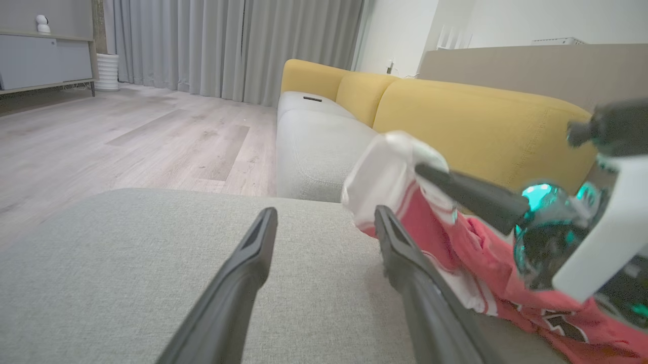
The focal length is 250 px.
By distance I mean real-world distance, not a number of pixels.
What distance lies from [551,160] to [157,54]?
13.202 ft

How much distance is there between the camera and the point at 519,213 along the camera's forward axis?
16.7 cm

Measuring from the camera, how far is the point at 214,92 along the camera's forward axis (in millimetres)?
3366

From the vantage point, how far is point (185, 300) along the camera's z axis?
23.0 centimetres

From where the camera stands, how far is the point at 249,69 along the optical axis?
3322 mm

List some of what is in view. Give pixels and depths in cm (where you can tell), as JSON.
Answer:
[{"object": "yellow-backed sofa", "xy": [455, 117], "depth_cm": 93.7}, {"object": "garment", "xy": [455, 253]}]

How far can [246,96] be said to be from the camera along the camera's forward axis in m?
3.472

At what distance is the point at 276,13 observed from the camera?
3079mm

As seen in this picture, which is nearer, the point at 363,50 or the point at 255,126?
the point at 255,126

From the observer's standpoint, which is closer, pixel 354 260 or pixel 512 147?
pixel 354 260

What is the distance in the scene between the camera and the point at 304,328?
0.227 metres

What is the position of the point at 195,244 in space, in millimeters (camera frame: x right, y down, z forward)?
(-156, 64, 299)

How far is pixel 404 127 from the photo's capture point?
4.248ft

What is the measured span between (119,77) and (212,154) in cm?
280.9

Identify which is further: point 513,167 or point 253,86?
point 253,86

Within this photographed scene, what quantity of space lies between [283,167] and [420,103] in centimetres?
76.3

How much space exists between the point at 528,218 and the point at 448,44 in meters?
1.982

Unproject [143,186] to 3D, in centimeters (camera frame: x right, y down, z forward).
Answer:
(-79.0, -2.9, 106.3)
